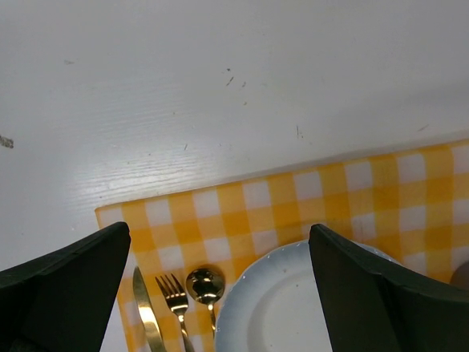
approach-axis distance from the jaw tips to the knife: 2.1 cm
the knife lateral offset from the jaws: 7.9 cm left
